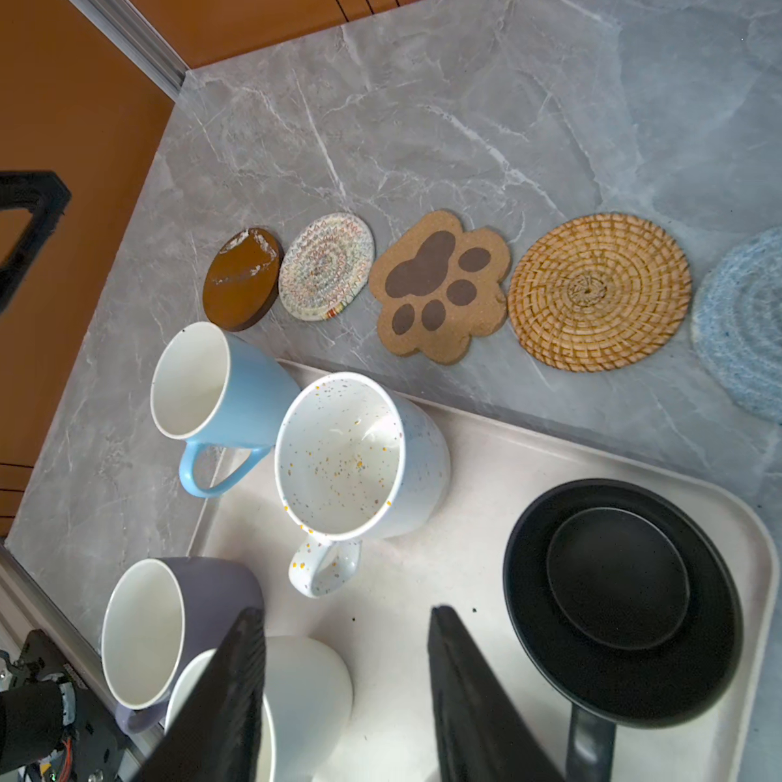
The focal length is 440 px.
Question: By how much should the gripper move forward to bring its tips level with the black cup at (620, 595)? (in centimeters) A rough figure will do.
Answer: 10

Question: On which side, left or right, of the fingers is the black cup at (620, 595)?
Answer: right

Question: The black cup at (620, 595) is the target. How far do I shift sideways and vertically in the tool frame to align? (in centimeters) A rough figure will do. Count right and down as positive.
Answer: 15, 12

